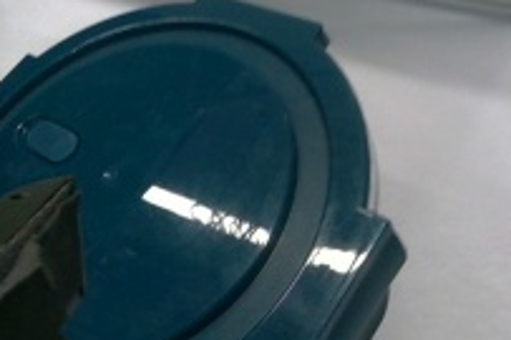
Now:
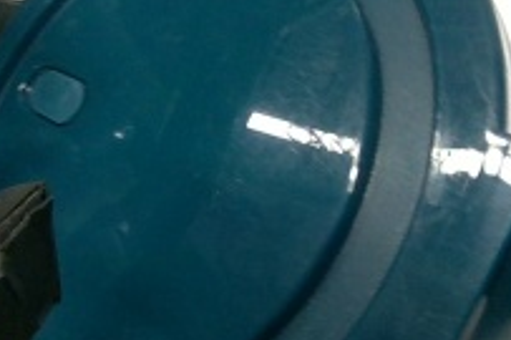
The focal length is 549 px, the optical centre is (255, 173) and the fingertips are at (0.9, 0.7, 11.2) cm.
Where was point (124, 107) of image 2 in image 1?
[111, 157]
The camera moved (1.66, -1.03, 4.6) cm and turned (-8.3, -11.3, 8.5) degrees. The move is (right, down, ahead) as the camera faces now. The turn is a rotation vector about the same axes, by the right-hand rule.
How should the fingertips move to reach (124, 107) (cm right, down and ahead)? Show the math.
In image 1: (111, 157)
Lens distortion: small
With the camera's turn undone = (111, 157) rotated by (8.3, 11.3, -8.5) degrees = (215, 92)
Shift in x = 215 - 124 = 91 px
Pixels from centre = 215 - 255 = -40 px
Depth = (focal length × move right - pixels from centre × move ahead) / shift = (549 × 1.66 - (-40) × 4.6) / 91 = (911.34 - (-184)) / 91 = 1095.34 / 91 = 12.0 cm
Right of the camera = (x - centre x) × depth / focal length = (124 - 255) × 12.0 / 549 = -2.9 cm
Down from the camera = (y - centre y) × depth / focal length = (107 - 173) × 12.0 / 549 = -1.4 cm
From the fingertips = (right, down, depth) - fingertips = (-2.9, -1.4, 12.0) - (0.9, 0.7, 11.2) = (-3.8, -2.1, 0.8) cm
If I closed now, would that point be between the fingertips? maybe
